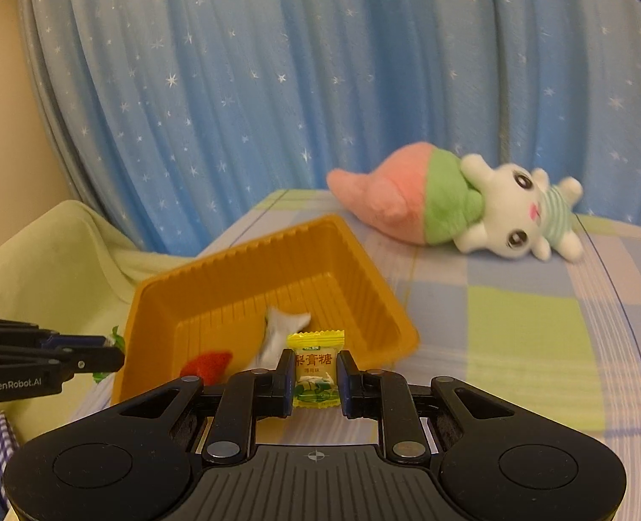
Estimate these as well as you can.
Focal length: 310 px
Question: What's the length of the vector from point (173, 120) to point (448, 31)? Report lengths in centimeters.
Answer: about 66.8 centimeters

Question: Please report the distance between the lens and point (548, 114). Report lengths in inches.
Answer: about 17.2 inches

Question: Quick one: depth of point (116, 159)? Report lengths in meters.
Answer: about 0.945 meters

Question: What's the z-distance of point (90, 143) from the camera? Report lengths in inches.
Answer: about 34.0 inches

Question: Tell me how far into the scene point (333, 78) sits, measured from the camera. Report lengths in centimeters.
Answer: about 54.2 centimeters

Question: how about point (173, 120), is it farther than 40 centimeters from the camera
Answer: yes

